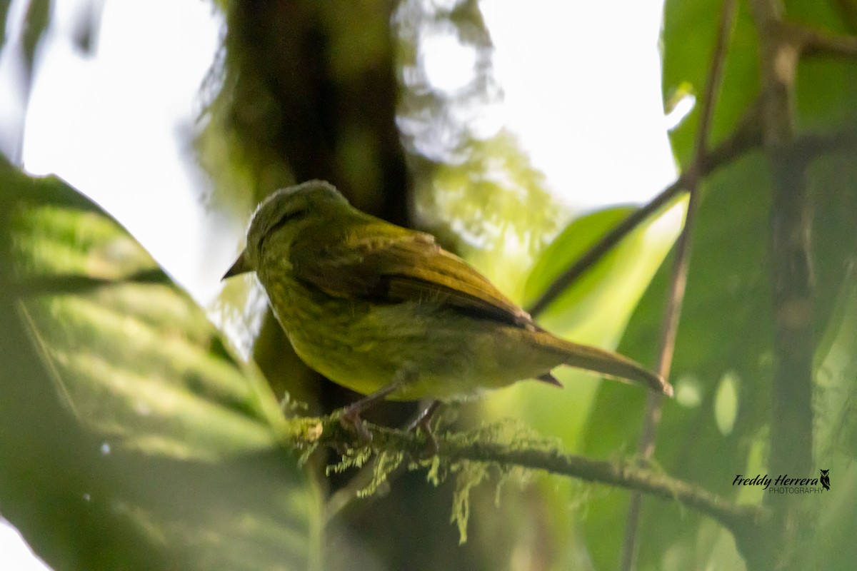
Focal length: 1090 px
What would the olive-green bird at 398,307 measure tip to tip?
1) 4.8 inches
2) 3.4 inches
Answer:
1) 4.8 inches
